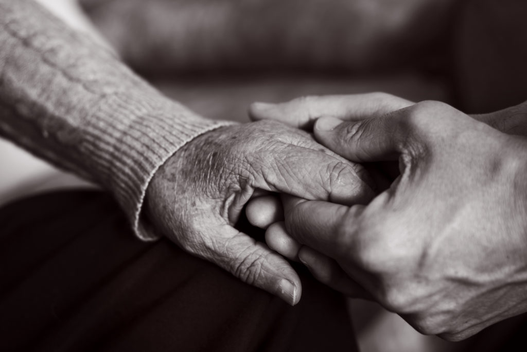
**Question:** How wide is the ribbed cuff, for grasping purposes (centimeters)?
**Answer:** 7.0

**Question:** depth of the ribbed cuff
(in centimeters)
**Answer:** 42.1

